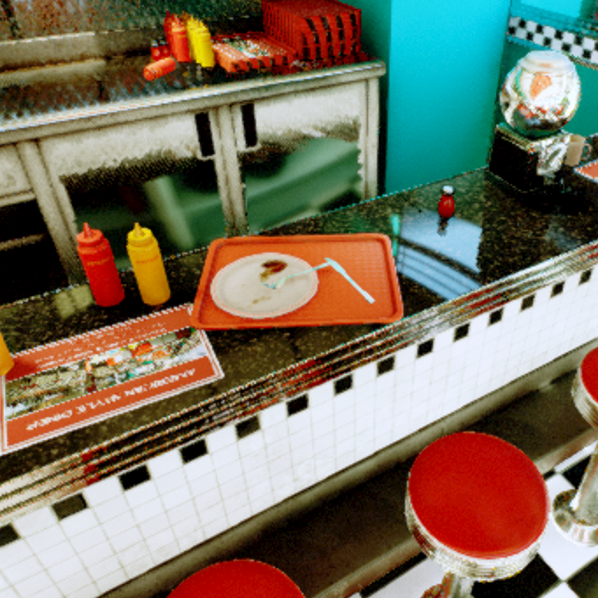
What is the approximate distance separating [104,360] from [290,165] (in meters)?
2.30

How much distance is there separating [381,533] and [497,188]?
4.46 feet

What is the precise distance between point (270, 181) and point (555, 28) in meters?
2.10

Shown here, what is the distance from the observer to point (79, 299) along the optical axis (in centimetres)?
166

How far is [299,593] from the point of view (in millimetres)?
1294

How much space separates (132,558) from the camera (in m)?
1.85

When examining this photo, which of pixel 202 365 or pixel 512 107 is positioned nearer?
pixel 202 365

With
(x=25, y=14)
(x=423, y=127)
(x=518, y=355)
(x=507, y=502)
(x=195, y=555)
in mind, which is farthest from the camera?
(x=423, y=127)

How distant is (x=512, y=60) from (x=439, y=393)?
288 cm

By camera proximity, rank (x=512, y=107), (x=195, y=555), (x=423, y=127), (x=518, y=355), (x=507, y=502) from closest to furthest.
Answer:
(x=507, y=502) < (x=512, y=107) < (x=195, y=555) < (x=518, y=355) < (x=423, y=127)

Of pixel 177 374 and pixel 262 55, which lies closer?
pixel 177 374

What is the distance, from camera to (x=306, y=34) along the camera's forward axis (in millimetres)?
3255

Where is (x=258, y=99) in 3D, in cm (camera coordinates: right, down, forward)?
(-20, -112, 317)

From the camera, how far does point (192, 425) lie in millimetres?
1335

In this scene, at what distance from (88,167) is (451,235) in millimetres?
2016

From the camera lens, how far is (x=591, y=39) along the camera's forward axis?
3.20m

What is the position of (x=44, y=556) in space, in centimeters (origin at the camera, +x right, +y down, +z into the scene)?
(-68, 70, 166)

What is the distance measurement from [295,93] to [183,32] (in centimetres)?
74

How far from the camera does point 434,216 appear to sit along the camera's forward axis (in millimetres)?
1894

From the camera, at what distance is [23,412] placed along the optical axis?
134 centimetres

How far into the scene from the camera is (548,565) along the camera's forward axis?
2059 mm

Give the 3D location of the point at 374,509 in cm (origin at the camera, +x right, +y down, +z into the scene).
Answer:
(30, 80, 215)

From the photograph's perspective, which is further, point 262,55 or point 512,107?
point 262,55
